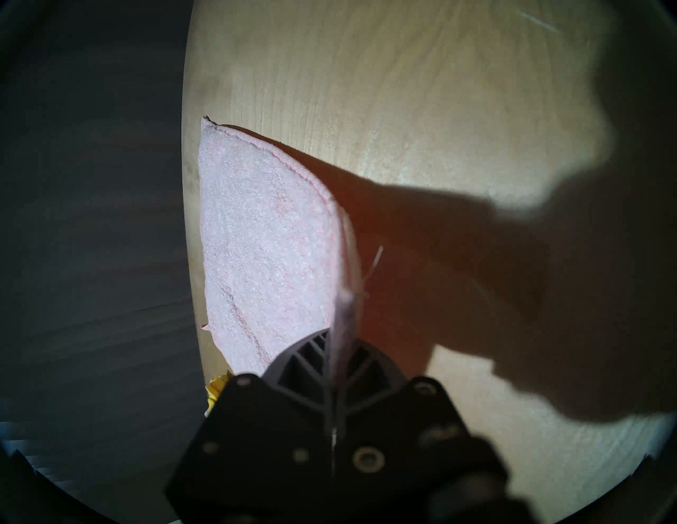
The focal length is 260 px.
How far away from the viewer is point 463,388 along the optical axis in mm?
104

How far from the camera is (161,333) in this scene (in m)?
1.16

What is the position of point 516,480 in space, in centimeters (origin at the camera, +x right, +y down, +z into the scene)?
(8.2, 9.9, 8.8)

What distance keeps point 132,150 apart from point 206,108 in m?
0.70

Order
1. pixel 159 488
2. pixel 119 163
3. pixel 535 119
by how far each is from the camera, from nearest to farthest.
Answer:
pixel 535 119 → pixel 119 163 → pixel 159 488

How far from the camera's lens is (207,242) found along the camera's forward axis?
0.33 metres

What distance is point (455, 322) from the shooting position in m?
0.10

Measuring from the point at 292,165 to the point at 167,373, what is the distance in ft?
5.29

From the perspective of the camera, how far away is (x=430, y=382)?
77 millimetres

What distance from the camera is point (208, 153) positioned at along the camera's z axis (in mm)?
269

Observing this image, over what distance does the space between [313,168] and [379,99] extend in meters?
0.06

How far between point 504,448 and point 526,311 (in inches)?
2.56

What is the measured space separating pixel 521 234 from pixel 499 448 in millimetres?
92

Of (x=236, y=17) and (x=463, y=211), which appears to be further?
(x=236, y=17)

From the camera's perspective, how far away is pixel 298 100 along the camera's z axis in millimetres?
151

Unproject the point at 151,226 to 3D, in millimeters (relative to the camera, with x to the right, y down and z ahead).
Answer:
(-689, -127, 903)

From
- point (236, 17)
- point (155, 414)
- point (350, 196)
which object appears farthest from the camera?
point (155, 414)

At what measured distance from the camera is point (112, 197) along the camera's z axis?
0.76m

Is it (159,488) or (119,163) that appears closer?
(119,163)

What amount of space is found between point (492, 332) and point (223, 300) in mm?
314

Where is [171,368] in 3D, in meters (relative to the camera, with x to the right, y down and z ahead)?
(-0.900, 0.598, 1.304)

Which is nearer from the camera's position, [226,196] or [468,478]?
[468,478]

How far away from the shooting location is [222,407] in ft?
0.21
